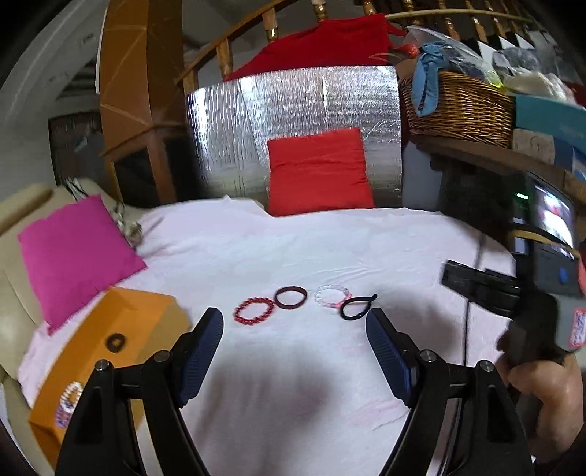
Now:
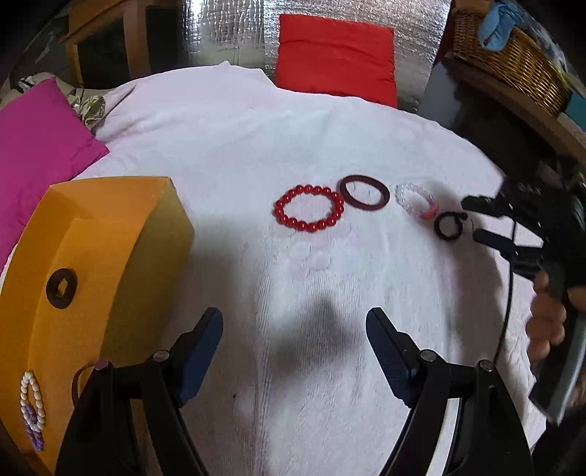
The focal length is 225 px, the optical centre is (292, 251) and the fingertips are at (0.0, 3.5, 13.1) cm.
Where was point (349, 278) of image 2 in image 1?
[266, 348]
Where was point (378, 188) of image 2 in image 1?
[302, 292]
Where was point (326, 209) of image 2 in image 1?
[263, 311]
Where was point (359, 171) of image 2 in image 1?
[293, 282]
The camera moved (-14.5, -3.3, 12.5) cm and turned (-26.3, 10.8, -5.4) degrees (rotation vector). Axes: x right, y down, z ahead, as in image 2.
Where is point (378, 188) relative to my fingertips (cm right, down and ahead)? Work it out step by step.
Match in image 1: (302, 292)
Lens distortion: small
Corrected for the turn = (302, 292) rotated by (26.3, -10.8, 5.4) degrees = (259, 185)
Parallax in x = 259 - 378 = -119 px
Pixels from centre = 259 - 292 = -33 px
Depth = (focal length * move right - pixels from centre * move ahead) / parallax = (225 * (-14.5) - (-33) * 12.5) / (-119) = (-3262.5 - (-412.5)) / (-119) = -2850 / (-119) = 23.9 cm
Right of the camera ≈ 9.9 cm
Down from the camera ≈ -7.3 cm
Offset = (right, down, depth) - fingertips = (9.9, -7.3, 23.9) - (0.0, 3.5, 13.1) = (9.9, -10.8, 10.8) cm
Between the fingers? no
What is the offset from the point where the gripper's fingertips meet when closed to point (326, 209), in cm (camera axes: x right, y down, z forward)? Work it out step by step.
Match in image 1: (263, 311)
Lens distortion: small
Corrected for the turn = (263, 311) rotated by (26.3, -10.8, 5.4) degrees = (217, 201)
Parallax in x = 217 - 326 = -109 px
Pixels from centre = 217 - 292 = -75 px
Depth = (focal length * move right - pixels from centre * move ahead) / parallax = (225 * (-14.5) - (-75) * 12.5) / (-109) = (-3262.5 - (-937.5)) / (-109) = -2325 / (-109) = 21.3 cm
Right of the camera = (x - centre x) * depth / focal length = (326 - 292) * 21.3 / 225 = 3.2 cm
Down from the camera = (y - centre y) * depth / focal length = (209 - 251) * 21.3 / 225 = -4.0 cm
Offset = (right, down, depth) - fingertips = (3.2, -4.0, 21.3) - (0.0, 3.5, 13.1) = (3.2, -7.5, 8.2) cm
Between the fingers? no
